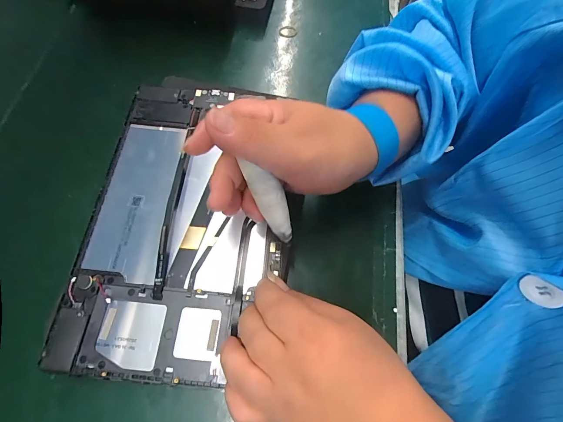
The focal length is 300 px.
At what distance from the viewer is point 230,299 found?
213 mm

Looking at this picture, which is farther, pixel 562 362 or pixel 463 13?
pixel 463 13

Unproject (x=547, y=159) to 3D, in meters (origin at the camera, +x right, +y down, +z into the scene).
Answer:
(0.145, -0.028, 0.165)

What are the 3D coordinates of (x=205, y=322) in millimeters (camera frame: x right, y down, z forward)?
(-52, 77, 209)

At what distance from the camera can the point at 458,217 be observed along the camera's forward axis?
22.1 centimetres

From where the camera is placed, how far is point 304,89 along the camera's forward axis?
0.333m

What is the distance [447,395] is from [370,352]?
4.52 inches

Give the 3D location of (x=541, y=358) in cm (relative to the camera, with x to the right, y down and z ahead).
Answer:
(14.1, 8.0, 16.5)

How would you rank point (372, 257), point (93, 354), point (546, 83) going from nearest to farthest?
1. point (546, 83)
2. point (93, 354)
3. point (372, 257)

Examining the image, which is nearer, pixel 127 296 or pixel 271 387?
pixel 271 387

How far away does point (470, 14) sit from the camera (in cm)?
20.1

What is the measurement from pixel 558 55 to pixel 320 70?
0.221m

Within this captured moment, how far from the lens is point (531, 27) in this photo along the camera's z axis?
0.546 feet

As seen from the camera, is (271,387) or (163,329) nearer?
(271,387)

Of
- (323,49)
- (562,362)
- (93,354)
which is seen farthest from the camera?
(323,49)

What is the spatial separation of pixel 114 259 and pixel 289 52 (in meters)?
0.280

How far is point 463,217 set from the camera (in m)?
0.216

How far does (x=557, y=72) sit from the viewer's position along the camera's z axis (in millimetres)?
169

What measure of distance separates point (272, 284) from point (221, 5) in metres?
0.303

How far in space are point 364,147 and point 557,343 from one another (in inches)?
5.74

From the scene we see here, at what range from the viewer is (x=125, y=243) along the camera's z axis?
0.759 ft

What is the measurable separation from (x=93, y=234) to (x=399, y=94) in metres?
0.243

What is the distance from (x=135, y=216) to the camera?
24.0 centimetres
